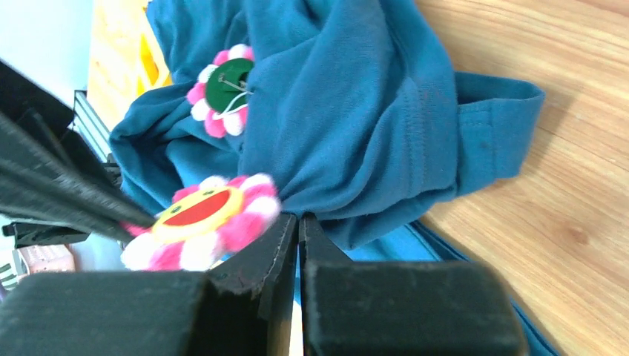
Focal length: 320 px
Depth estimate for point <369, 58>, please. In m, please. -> Around 0.152 meters.
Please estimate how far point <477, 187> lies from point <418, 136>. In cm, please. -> roughly 4.7 centimeters
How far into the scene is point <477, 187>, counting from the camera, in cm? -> Around 16.1 centimeters.
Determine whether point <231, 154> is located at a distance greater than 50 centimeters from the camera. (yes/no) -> No.
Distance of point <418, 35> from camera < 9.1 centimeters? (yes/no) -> No.
